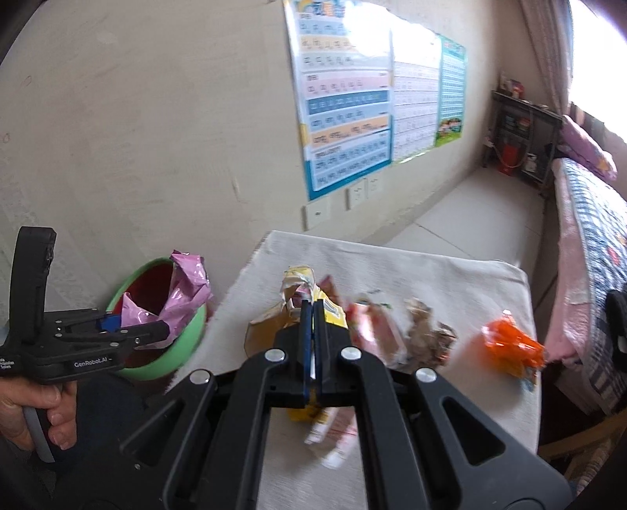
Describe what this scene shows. A room is seen from behind a black gripper, with crumpled, colourful wrappers lying on a table covered by a white cloth. Another hand-held black device on the left holds a shiny pink-purple wrapper over a round container with a green rim. Printed charts hang on the wall, and a bed with patterned covers is on the right.
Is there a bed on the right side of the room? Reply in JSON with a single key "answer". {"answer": "yes"}
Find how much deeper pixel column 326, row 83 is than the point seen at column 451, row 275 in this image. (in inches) 5.6 inches
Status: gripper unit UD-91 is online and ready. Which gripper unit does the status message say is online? The unit that is online is UD-91.
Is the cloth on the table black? No, it's white.
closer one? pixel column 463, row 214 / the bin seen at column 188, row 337 the bin seen at column 188, row 337
